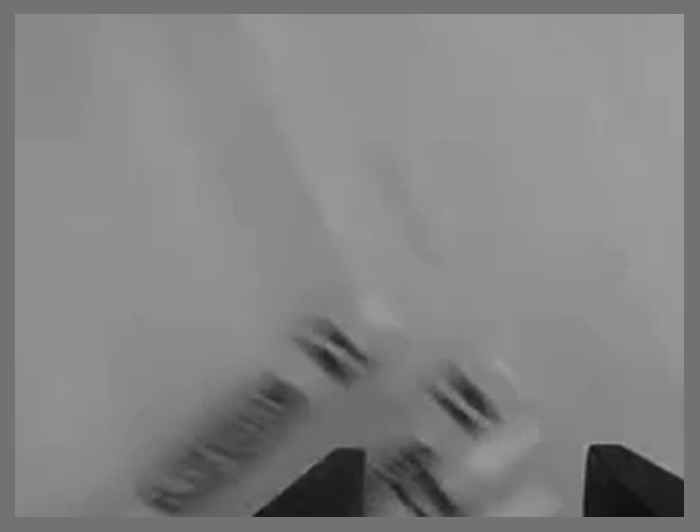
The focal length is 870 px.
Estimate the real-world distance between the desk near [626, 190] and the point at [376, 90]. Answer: about 0.049 meters
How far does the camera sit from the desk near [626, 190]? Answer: about 0.156 meters
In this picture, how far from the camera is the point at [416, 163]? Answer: about 0.158 meters
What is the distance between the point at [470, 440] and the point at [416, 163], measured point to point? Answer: about 0.051 meters
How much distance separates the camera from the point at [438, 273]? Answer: about 0.154 meters
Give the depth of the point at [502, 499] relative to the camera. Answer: about 0.140 meters
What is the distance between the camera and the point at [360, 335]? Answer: about 0.152 meters
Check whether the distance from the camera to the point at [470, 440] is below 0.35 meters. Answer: yes
